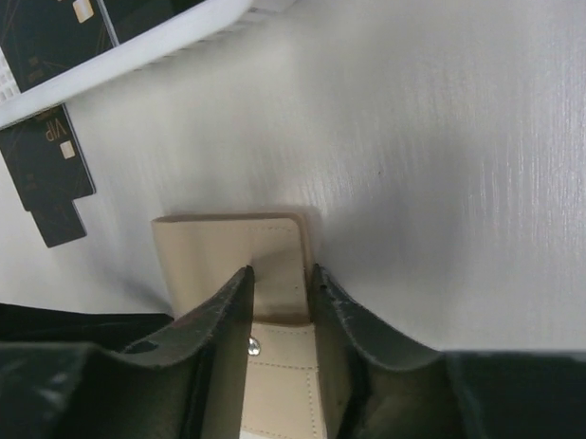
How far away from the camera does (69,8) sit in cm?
16.6

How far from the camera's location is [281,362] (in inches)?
5.98

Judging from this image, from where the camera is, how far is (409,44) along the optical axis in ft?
0.361

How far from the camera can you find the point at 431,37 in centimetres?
10.6

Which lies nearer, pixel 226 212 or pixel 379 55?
pixel 379 55

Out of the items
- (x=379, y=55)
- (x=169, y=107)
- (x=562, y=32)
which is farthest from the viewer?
(x=169, y=107)

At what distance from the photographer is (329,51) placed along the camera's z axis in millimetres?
122

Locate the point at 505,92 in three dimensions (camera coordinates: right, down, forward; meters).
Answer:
(0.059, -0.035, 0.102)

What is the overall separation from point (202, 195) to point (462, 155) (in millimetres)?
109

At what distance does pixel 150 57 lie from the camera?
0.107 metres

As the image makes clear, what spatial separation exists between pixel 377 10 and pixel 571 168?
7.1cm

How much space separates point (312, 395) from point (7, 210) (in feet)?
0.854

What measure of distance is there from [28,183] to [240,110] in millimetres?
181

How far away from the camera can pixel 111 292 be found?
23.3 cm

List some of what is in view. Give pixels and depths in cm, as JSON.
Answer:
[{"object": "basket", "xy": [170, 39], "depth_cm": 10.1}, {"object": "cards", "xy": [42, 159], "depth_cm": 22.5}]

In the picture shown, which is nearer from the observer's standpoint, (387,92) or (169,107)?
(387,92)

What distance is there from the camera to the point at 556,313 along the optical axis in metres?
0.113

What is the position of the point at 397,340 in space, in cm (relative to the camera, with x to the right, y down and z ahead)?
(2.2, 2.6, 7.8)
